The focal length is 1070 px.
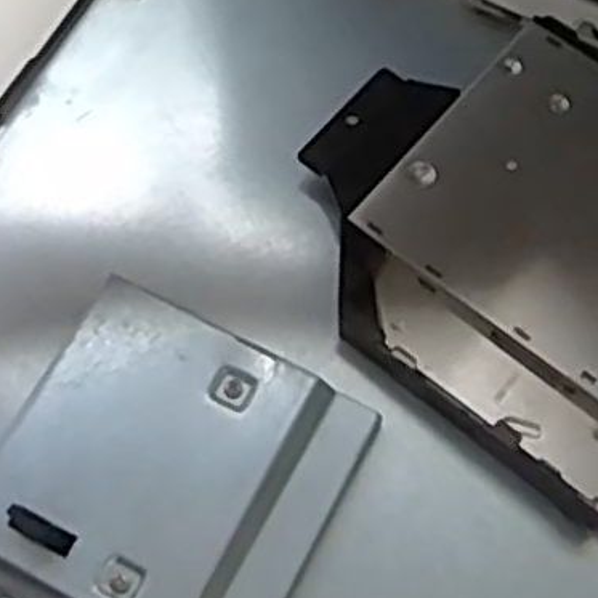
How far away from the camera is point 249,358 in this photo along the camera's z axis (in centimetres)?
32.9

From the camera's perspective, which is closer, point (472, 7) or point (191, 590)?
point (191, 590)

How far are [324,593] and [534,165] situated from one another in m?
0.156

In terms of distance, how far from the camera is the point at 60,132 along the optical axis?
1.255ft

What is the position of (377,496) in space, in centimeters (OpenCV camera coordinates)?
(2.4, 6.1, 32.7)

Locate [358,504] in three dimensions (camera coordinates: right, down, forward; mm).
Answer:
(18, 63, 327)

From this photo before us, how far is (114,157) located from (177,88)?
3.5 centimetres

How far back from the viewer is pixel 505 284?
341mm

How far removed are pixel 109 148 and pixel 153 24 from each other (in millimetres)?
54

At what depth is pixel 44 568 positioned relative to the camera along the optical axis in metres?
0.303

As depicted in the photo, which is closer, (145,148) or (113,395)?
(113,395)

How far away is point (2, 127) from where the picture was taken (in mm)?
383

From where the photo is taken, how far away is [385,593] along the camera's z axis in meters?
0.318

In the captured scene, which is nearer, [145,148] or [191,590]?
[191,590]

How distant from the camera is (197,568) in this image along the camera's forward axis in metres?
0.301

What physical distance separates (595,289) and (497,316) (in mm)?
33

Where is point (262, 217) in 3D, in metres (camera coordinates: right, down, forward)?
(-0.013, -0.028, 0.372)

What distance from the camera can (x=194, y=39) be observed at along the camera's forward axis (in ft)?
1.301

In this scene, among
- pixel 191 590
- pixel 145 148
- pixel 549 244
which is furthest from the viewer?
pixel 145 148

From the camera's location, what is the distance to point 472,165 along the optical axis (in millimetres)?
357

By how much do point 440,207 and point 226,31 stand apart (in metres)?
0.110

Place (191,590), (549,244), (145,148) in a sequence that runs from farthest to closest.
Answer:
(145,148)
(549,244)
(191,590)

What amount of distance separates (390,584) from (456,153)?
0.469 feet
